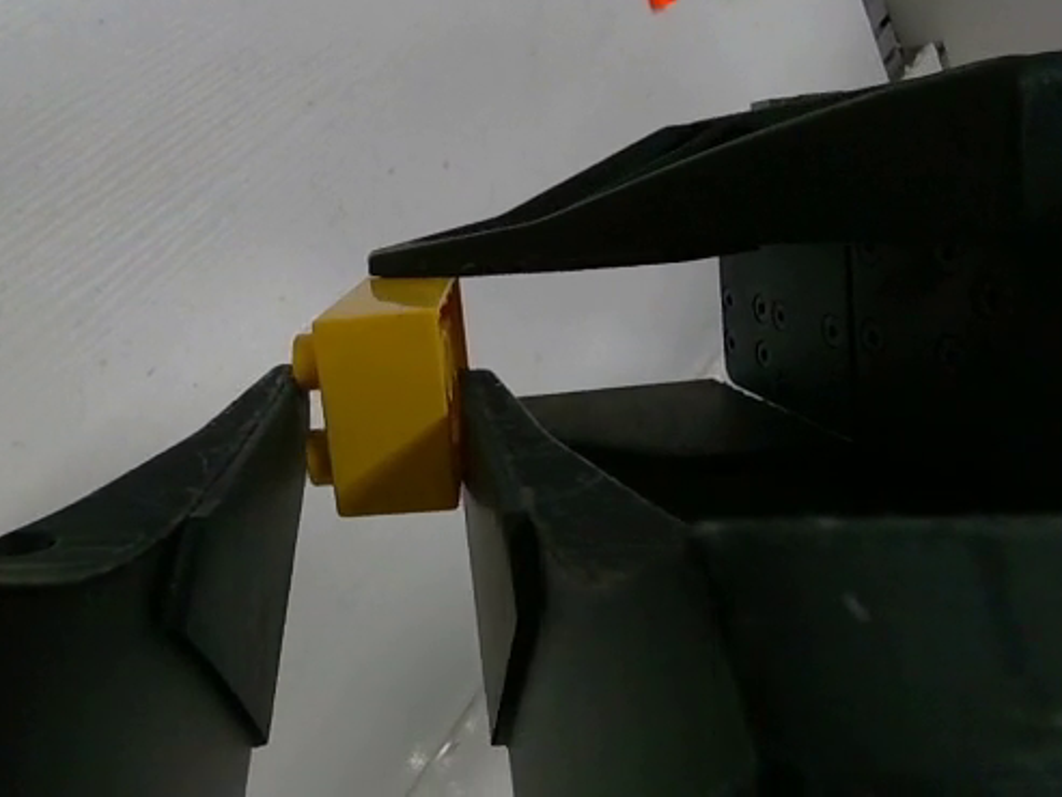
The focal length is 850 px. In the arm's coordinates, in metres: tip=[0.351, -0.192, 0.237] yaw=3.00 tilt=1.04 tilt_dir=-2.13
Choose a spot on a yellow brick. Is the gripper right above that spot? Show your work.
Yellow brick: at (395, 388)
Where the gripper would land: (77, 341)
Offset right in the picture ~ -0.010 m, after correcting for the viewing angle (in raw pixels, the point is right of the landing spot)
Offset up in the picture ~ 0.002 m
Picture right, in the arm's axes = (cos(yaw), sin(yaw)) = (cos(3.00), sin(3.00)) = (-0.990, 0.141)
Picture up, in the arm's axes = (-sin(yaw), cos(yaw)) = (-0.141, -0.990)
Move = offset right * picture right + offset up * picture up = -0.010 * (-0.990, 0.141) + 0.002 * (-0.141, -0.990) = (0.010, -0.003) m
Target = tip + move = (0.351, -0.192) + (0.010, -0.003) = (0.361, -0.195) m
Distance to move = sqrt(0.010**2 + (-0.003)**2) = 0.010 m
Lined up (within 0.02 m)? 0.010 < 0.02, so yes
